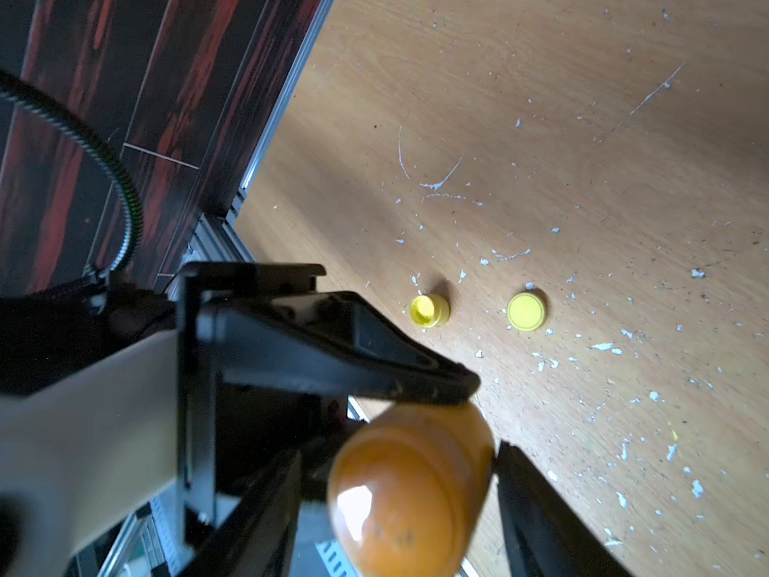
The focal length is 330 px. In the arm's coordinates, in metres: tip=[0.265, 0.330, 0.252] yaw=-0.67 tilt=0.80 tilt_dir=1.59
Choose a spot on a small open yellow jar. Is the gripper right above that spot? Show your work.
Small open yellow jar: pixel (429, 310)
Where the gripper would land: (391, 466)
Offset right in the image ≈ -0.099 m (as if seen from straight overhead; perspective puts the point's pixel right of the landing spot)
Offset up in the image ≈ 0.049 m
Image right, in the arm's axes = (cos(yaw), sin(yaw)) = (cos(-0.67), sin(-0.67)) = (0.784, -0.621)
Image up, in the arm's axes = (-sin(yaw), cos(yaw)) = (0.621, 0.784)
Move = offset right * image right + offset up * image up = -0.099 * (0.784, -0.621) + 0.049 * (0.621, 0.784) = (-0.047, 0.100) m
Target = tip + move = (0.265, 0.330) + (-0.047, 0.100) = (0.218, 0.430) m
Length of the move = sqrt((-0.047)^2 + 0.100^2) = 0.110 m
Lined up (within 0.02 m)? 0.110 >= 0.02, so no
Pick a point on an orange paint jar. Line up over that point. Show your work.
Orange paint jar: pixel (410, 492)
Where the gripper would land: (391, 466)
Offset right in the image ≈ 0.018 m
Offset up in the image ≈ 0.005 m (as if seen from straight overhead; perspective puts the point's pixel below the landing spot)
Image right, in the arm's axes = (cos(yaw), sin(yaw)) = (cos(-0.67), sin(-0.67)) = (0.784, -0.621)
Image up, in the arm's axes = (-sin(yaw), cos(yaw)) = (0.621, 0.784)
Move = offset right * image right + offset up * image up = 0.018 * (0.784, -0.621) + 0.005 * (0.621, 0.784) = (0.017, -0.007) m
Target = tip + move = (0.265, 0.330) + (0.017, -0.007) = (0.282, 0.323) m
Length of the move = sqrt(0.017^2 + (-0.007)^2) = 0.018 m
Lined up before the move (within 0.02 m)? 0.018 < 0.02, so yes
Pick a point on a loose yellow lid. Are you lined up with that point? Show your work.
Loose yellow lid: pixel (525, 312)
Where the gripper would land: (391, 466)
Offset right in the image ≈ -0.009 m (as if seen from straight overhead; perspective puts the point's pixel right of the landing spot)
Offset up in the image ≈ 0.047 m
Image right, in the arm's axes = (cos(yaw), sin(yaw)) = (cos(-0.67), sin(-0.67)) = (0.784, -0.621)
Image up, in the arm's axes = (-sin(yaw), cos(yaw)) = (0.621, 0.784)
Move = offset right * image right + offset up * image up = -0.009 * (0.784, -0.621) + 0.047 * (0.621, 0.784) = (0.022, 0.042) m
Target = tip + move = (0.265, 0.330) + (0.022, 0.042) = (0.287, 0.372) m
Length of the move = sqrt(0.022^2 + 0.042^2) = 0.047 m
Lined up (within 0.02 m)? 0.047 >= 0.02, so no
